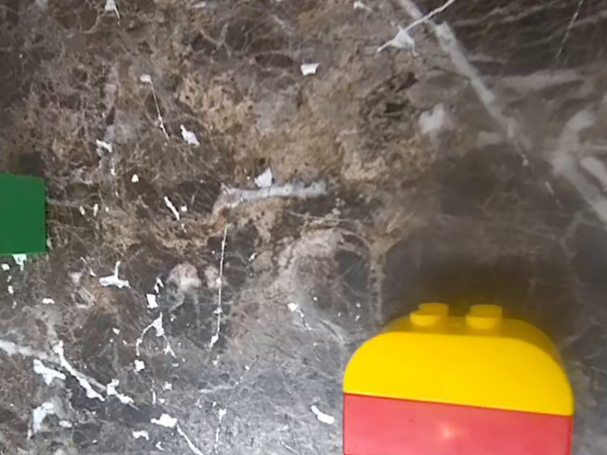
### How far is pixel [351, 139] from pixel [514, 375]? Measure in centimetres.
9.2 cm

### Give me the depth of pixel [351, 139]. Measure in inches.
8.1 in

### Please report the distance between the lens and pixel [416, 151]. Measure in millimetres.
199 mm

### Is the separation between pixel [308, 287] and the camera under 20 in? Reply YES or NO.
YES

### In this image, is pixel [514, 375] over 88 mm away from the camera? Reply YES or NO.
YES

